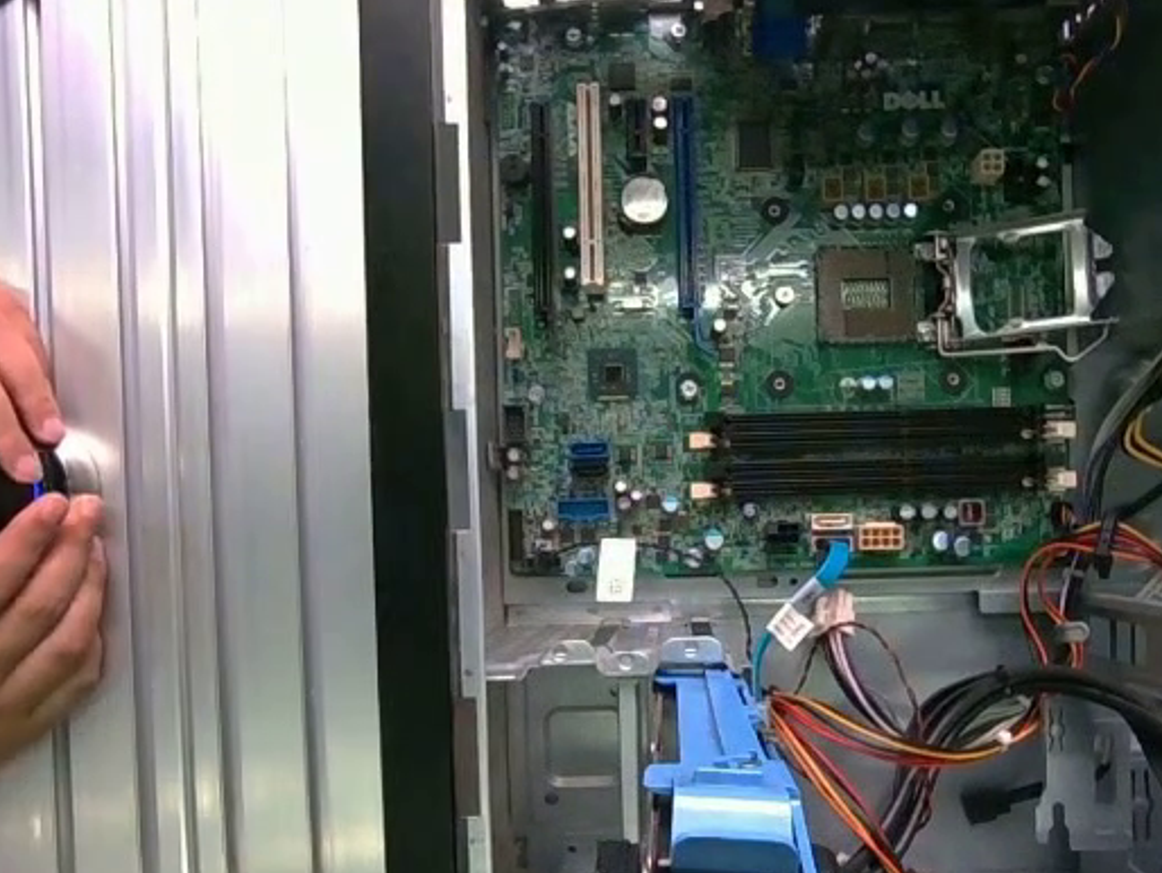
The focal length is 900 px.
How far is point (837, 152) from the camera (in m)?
0.386
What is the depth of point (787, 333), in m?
0.388
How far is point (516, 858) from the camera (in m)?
0.398
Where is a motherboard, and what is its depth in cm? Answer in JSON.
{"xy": [735, 390], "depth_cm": 38.8}
